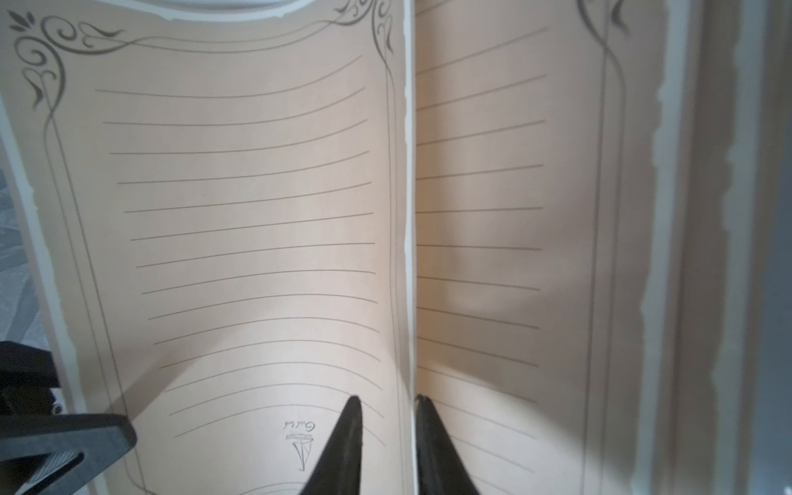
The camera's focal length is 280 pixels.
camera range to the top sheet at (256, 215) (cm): 13.3
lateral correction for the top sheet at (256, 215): left
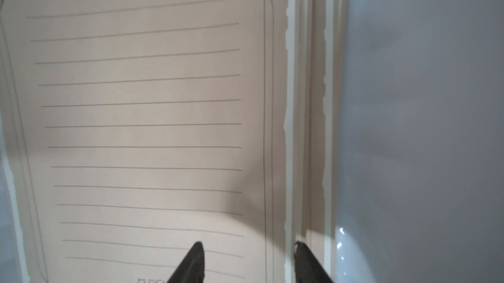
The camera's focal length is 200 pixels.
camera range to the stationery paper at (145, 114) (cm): 11.1
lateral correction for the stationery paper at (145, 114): left
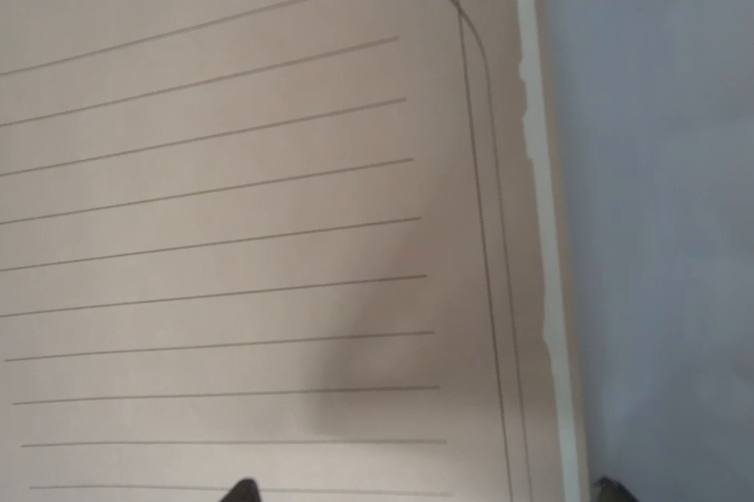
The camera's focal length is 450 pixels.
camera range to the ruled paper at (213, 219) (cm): 10.9
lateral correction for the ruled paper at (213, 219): left
